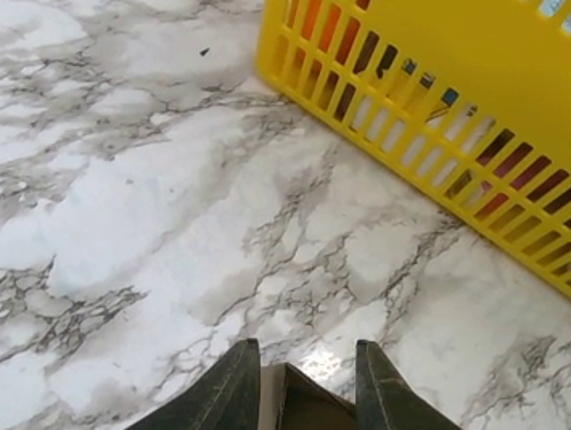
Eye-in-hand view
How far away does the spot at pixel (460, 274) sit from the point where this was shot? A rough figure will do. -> 47 cm
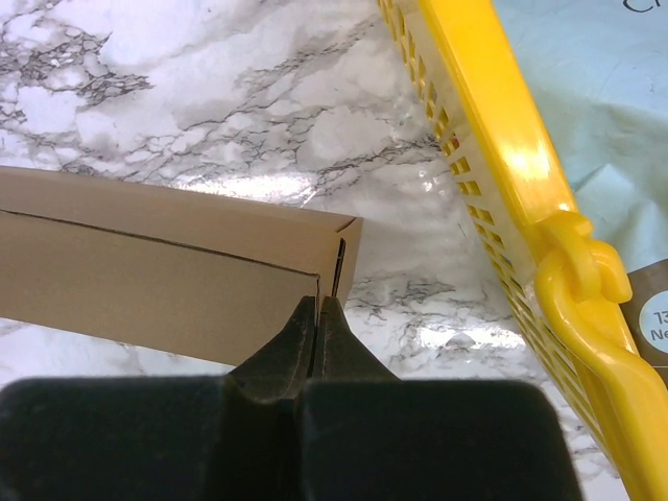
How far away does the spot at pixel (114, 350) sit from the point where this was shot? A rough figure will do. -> 38 cm
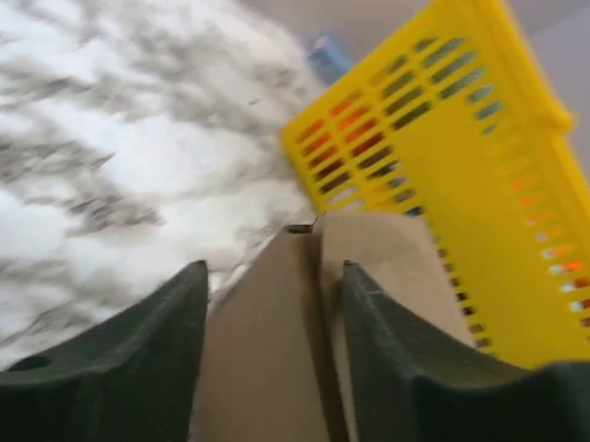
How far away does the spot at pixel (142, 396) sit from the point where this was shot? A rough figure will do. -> 9 cm
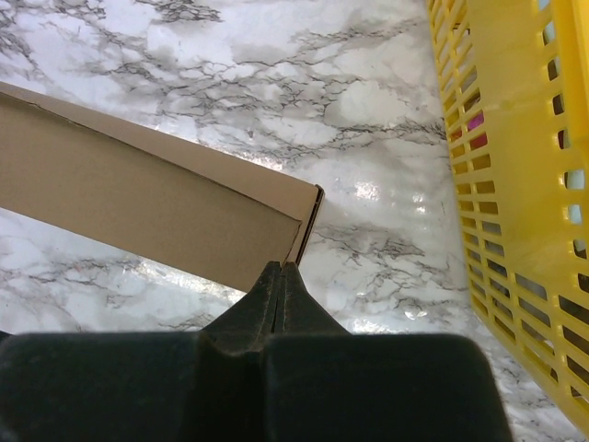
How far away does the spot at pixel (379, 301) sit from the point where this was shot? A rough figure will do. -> 36 cm
